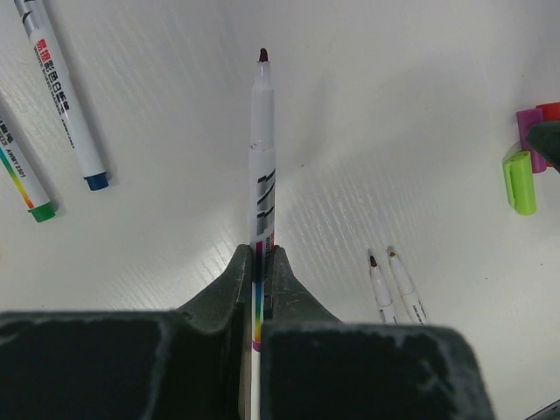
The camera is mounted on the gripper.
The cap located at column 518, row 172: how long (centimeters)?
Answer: 4.1 centimetres
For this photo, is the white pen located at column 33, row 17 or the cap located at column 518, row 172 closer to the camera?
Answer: The white pen
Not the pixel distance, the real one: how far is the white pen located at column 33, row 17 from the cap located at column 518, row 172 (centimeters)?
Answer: 26.9 centimetres
